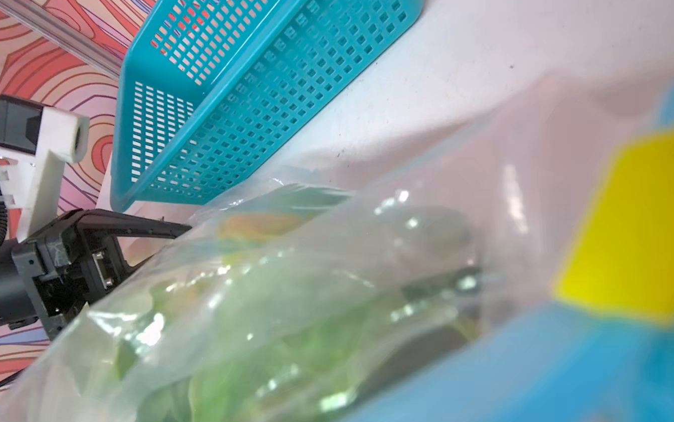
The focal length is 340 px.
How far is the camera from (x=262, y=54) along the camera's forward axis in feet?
0.797

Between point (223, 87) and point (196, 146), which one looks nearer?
point (223, 87)

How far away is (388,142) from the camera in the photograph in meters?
0.275

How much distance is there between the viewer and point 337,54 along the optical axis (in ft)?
0.919

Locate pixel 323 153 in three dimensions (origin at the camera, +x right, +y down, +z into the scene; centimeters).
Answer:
(-1.4, -4.8, 31.4)

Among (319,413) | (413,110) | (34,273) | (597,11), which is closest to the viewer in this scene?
(319,413)

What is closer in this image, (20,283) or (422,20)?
(20,283)

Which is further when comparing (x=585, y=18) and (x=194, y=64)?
(x=194, y=64)

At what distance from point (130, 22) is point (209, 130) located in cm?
56.4

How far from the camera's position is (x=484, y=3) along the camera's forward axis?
265 millimetres

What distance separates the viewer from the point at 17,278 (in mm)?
206

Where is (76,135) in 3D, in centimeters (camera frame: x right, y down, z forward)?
(-18.5, -5.0, 22.2)

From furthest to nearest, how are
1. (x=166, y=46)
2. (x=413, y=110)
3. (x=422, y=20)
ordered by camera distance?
(x=166, y=46), (x=422, y=20), (x=413, y=110)

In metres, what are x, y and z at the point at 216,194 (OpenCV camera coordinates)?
(-0.135, -0.016, 0.362)

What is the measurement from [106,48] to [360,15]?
0.732m

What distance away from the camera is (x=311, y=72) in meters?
0.286

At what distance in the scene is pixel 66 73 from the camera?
68.0cm

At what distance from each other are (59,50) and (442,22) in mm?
797

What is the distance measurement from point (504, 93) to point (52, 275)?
0.312m

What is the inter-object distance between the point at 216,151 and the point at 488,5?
9.40 inches

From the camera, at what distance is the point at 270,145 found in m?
0.337

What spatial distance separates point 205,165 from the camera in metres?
0.315

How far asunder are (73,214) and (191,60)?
289 mm
